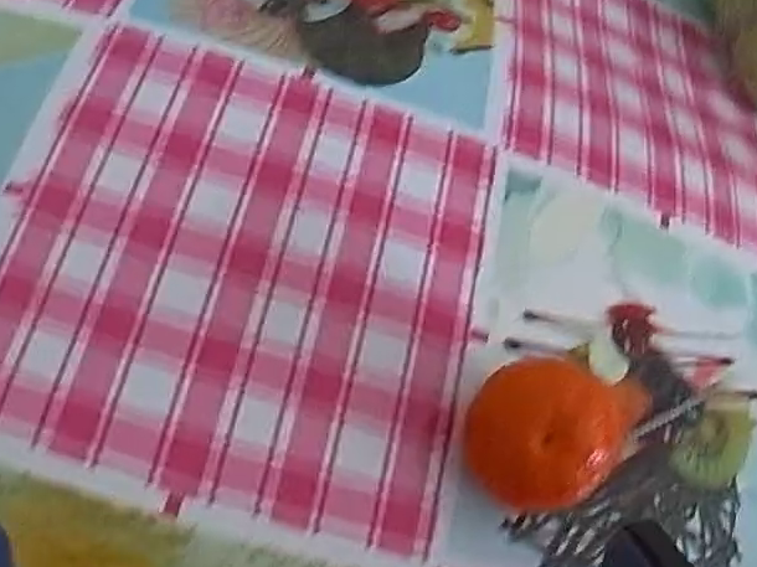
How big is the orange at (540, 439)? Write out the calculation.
Actual size ≈ 3.7 cm
Edges: (507, 506), (579, 363)
Apparent size = sqrt((579 - 507)^2 + (506 - 363)^2) = 160 px
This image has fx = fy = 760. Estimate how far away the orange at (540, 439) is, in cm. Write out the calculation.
Depth = focal length * actual size / apparent size = 760 * 3.7 / 160 = 17.6 cm
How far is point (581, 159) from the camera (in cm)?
23.4
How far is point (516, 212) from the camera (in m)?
0.219
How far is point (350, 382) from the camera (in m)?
0.188
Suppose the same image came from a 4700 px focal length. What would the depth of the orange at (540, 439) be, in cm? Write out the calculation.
Depth = focal length * actual size / apparent size = 4700 * 3.7 / 160 = 108.7 cm
